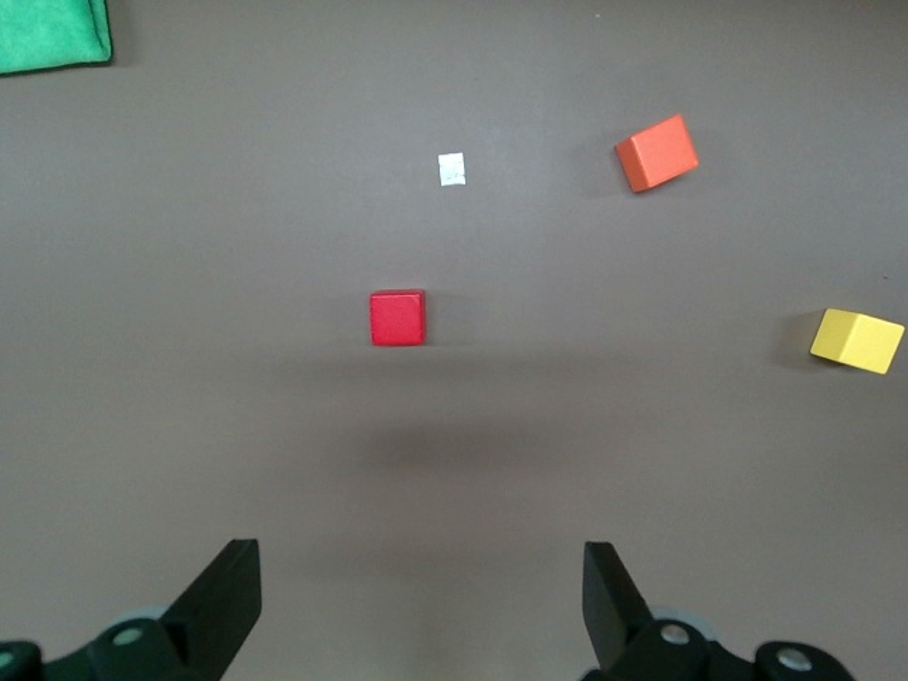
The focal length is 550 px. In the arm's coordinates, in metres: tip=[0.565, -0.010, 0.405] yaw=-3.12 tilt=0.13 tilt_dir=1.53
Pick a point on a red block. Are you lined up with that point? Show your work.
Red block: pixel (395, 311)
Spot straight below the gripper: (451, 321)
Error right in the image ≈ -0.053 m
Error up in the image ≈ 0.018 m
Image right, in the arm's axes = (cos(yaw), sin(yaw)) = (cos(-3.12), sin(-3.12)) = (-1.000, -0.022)
Image up, in the arm's axes = (-sin(yaw), cos(yaw)) = (0.022, -1.000)
Move = error right * image right + error up * image up = -0.053 * (-1.000, -0.022) + 0.018 * (0.022, -1.000) = (0.053, -0.017) m
Goal = tip + move = (0.565, -0.010) + (0.053, -0.017) = (0.618, -0.027) m
Distance to move = sqrt(0.053^2 + (-0.017)^2) = 0.056 m
Lined up (within 0.02 m)? 0.056 >= 0.02, so no
